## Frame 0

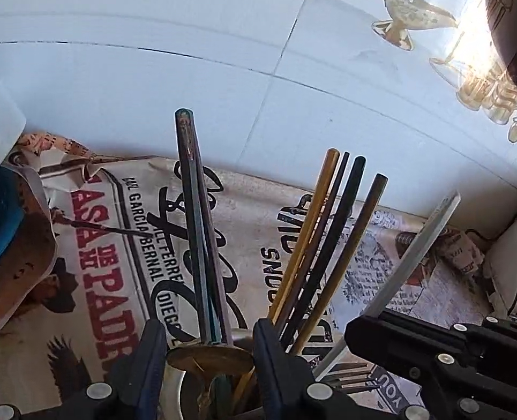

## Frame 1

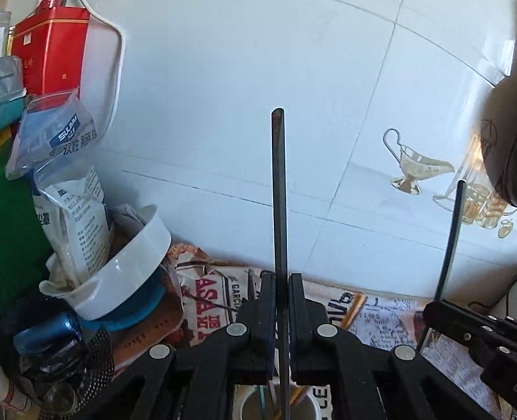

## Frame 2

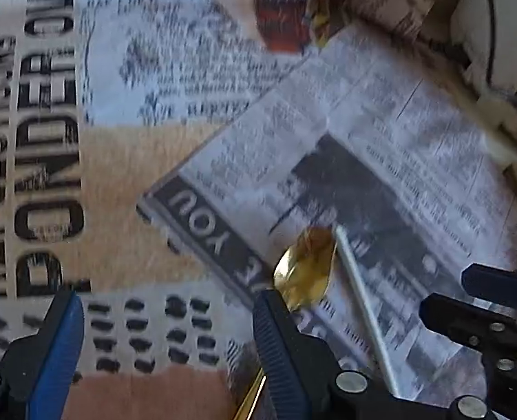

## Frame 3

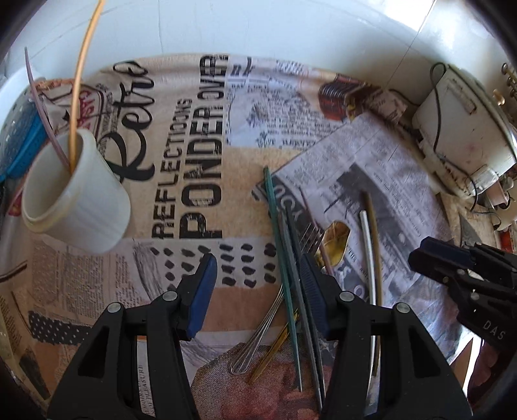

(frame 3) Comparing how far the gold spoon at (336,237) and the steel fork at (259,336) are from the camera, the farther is the gold spoon.
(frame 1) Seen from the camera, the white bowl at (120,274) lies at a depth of 22.8 cm.
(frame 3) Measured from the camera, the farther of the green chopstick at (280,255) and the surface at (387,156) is the surface at (387,156).
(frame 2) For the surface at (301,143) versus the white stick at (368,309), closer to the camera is the white stick at (368,309).
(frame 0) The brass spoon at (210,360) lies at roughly 10.8 cm from the camera.
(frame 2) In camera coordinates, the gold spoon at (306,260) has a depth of 24.4 cm.
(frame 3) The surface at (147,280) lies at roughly 15.2 cm from the camera.
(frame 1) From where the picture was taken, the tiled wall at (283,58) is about 25.3 cm away.
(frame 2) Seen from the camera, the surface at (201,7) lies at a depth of 34.2 cm.
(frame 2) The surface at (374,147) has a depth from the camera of 31.8 cm.
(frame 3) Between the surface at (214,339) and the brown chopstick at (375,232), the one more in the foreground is the surface at (214,339).
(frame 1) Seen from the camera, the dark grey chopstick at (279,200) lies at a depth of 13.5 cm.
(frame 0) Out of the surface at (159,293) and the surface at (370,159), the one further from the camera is the surface at (370,159).
